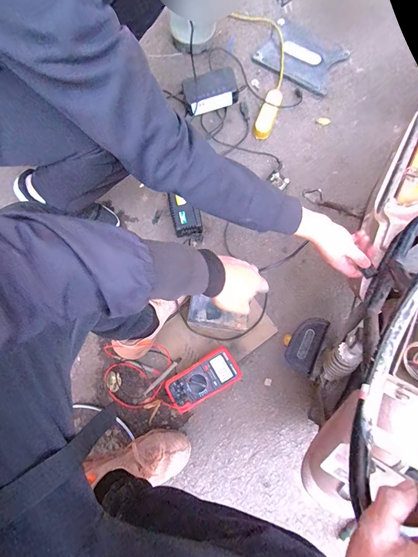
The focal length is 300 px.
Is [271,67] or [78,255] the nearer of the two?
[78,255]

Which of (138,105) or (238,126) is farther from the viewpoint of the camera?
(238,126)

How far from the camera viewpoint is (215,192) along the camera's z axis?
0.444 m

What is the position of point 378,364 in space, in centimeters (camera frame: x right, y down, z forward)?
(20.6, 10.5, 35.9)

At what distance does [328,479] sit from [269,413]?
260 mm

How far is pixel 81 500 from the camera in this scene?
330 mm

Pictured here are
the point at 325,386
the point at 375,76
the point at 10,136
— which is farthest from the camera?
the point at 375,76

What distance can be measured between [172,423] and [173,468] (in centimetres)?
9.9

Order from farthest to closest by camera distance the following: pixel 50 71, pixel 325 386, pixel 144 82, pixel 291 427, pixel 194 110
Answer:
pixel 194 110, pixel 291 427, pixel 325 386, pixel 144 82, pixel 50 71

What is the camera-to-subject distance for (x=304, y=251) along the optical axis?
2.915 ft

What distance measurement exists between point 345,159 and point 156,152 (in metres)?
0.799

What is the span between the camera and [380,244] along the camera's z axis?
601 mm

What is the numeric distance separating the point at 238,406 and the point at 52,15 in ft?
2.633

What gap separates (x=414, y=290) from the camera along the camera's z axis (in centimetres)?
38.9

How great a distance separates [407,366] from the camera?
0.387 meters

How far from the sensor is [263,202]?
18.61 inches

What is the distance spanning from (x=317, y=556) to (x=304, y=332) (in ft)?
1.272

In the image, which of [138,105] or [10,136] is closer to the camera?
[138,105]

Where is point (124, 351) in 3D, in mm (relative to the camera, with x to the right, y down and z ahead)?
(-222, 191, 776)

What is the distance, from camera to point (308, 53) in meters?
1.010

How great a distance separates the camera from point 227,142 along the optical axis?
93.2 cm

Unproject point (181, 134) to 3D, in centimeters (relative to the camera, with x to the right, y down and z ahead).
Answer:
(-3.8, -19.6, 40.3)

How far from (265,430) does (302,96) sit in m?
1.039
